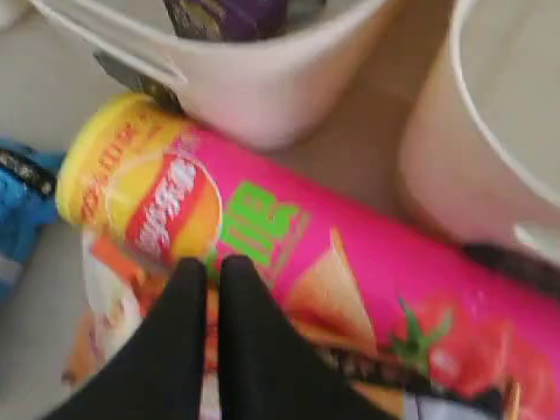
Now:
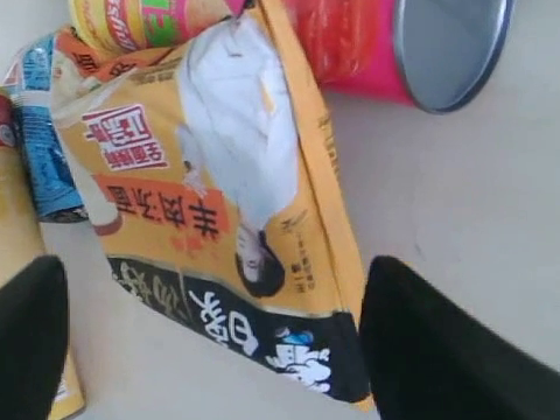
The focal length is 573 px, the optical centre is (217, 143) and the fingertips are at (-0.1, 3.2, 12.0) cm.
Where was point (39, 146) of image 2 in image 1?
out of view
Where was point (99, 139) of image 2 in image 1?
out of view
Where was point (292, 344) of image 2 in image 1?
out of view
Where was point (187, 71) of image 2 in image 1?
out of view
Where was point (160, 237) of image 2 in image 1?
out of view
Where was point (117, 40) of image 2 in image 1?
[135, 239]
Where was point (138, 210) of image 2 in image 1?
out of view
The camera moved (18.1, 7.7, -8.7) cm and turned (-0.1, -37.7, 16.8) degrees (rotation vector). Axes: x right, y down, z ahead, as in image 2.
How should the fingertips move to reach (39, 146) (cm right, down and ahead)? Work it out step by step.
Same point in image 1: out of view, so can't triangulate
Depth ≈ 34.9 cm
Right of the camera = (x − centre x) × depth ÷ focal length = (39 − 217) × 34.9 ÷ 573 = -10.8 cm
Down from the camera = (y − centre y) × depth ÷ focal length = (146 − 143) × 34.9 ÷ 573 = 0.2 cm
From the fingertips = (right, down, depth) − fingertips = (-10.8, 0.2, 34.9) − (-0.1, 3.2, 12.0) = (-10.7, -3.0, 22.9) cm
Is that point where the fingertips would close? no
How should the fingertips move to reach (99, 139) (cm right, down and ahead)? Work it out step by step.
Same point in image 1: out of view, so can't triangulate
Depth ≈ 22.5 cm
Right of the camera = (x − centre x) × depth ÷ focal length = (99 − 217) × 22.5 ÷ 573 = -4.6 cm
Down from the camera = (y − centre y) × depth ÷ focal length = (139 − 143) × 22.5 ÷ 573 = -0.2 cm
From the fingertips = (right, down, depth) − fingertips = (-4.6, -0.2, 22.5) − (-0.1, 3.2, 12.0) = (-4.5, -3.4, 10.5) cm
Is that point where the fingertips would close? no
